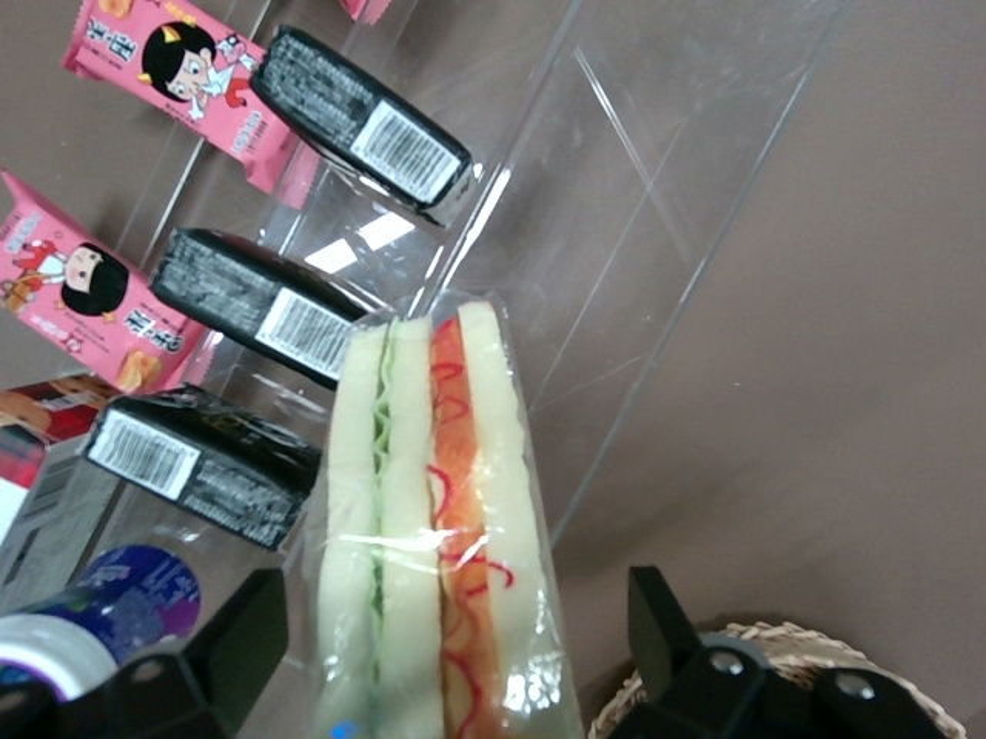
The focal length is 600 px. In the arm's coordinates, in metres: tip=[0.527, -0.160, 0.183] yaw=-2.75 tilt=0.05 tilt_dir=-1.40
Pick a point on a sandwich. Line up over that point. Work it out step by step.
Sandwich: at (439, 639)
Spot straight below the gripper: (462, 574)
Gap right in the image: about -0.004 m
Gap up in the image: about -0.001 m
Image right, in the arm's axes = (cos(yaw), sin(yaw)) = (cos(-2.75), sin(-2.75)) = (-0.924, -0.382)
Image up, in the arm's axes = (-sin(yaw), cos(yaw)) = (0.382, -0.924)
Move = gap right * image right + gap up * image up = -0.004 * (-0.924, -0.382) + (-0.001) * (0.382, -0.924) = (0.003, 0.002) m
Goal = tip + move = (0.527, -0.160) + (0.003, 0.002) = (0.530, -0.158) m
Length of the move = sqrt(0.003^2 + 0.002^2) = 0.004 m
Already lined up (within 0.02 m)? 0.004 < 0.02, so yes
